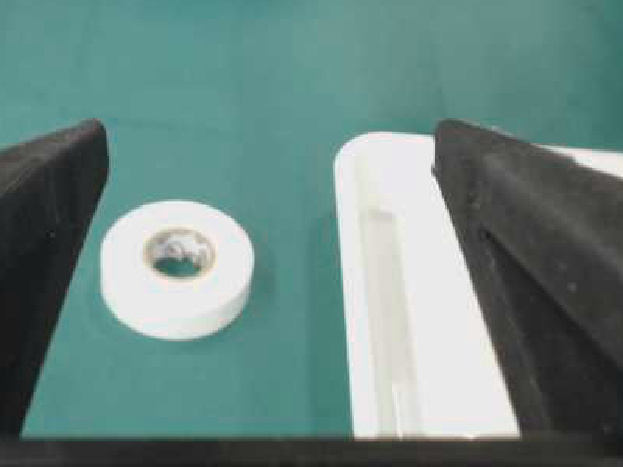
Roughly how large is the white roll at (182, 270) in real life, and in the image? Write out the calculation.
True size ≈ 7.3 cm
Edge pixels: (100, 270), (253, 270)
Apparent size = 253 − 100 = 153 px
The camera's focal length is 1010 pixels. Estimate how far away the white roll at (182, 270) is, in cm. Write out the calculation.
Depth = focal length × true size ÷ apparent size = 1010 × 7.3 ÷ 153 = 48.2 cm
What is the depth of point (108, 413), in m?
0.436
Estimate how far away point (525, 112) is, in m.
0.646
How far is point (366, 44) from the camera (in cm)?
68.3
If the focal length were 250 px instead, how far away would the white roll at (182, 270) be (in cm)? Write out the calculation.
Depth = focal length × true size ÷ apparent size = 250 × 7.3 ÷ 153 = 11.9 cm
